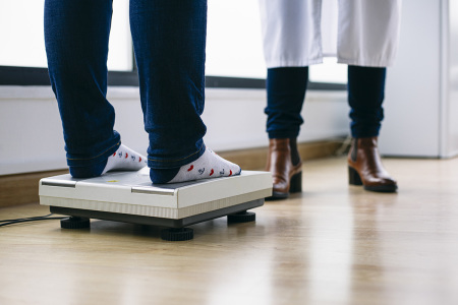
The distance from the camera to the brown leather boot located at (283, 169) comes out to 2.73 metres.
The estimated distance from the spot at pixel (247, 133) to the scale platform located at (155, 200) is 1.57 metres.
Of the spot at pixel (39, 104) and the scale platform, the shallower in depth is the scale platform.
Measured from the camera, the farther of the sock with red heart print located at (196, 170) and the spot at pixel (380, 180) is the spot at pixel (380, 180).
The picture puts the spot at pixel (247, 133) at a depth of 3.67 metres.
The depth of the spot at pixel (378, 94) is 2.84 metres.
